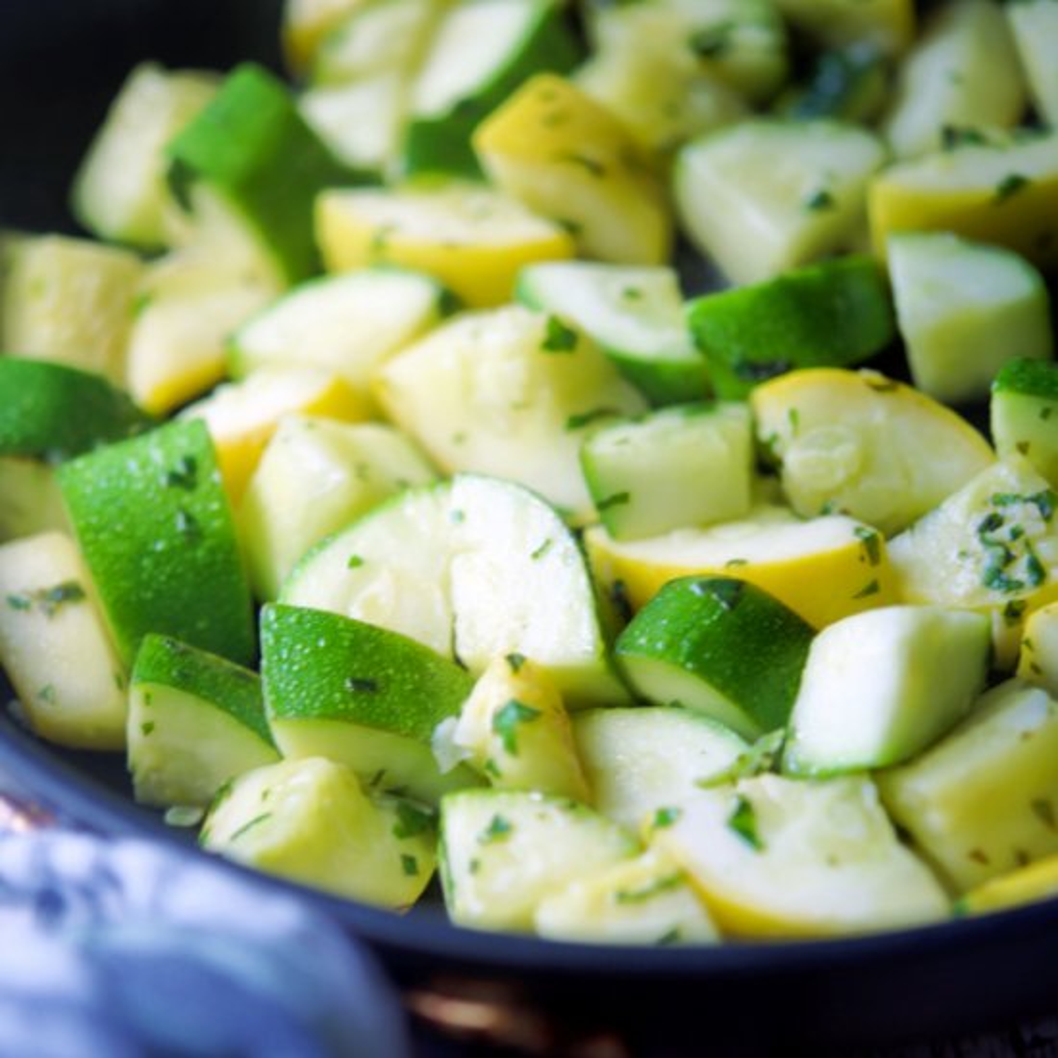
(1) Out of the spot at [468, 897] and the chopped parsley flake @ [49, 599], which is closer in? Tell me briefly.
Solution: The spot at [468, 897] is closer.
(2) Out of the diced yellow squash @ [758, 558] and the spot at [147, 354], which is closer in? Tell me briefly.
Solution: The diced yellow squash @ [758, 558] is closer.
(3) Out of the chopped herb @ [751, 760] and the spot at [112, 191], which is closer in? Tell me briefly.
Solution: The chopped herb @ [751, 760] is closer.
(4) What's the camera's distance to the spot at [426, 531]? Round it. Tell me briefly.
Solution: Roughly 30 centimeters from the viewpoint.
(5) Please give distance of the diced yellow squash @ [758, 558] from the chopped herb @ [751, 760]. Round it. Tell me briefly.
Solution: About 3 centimeters.
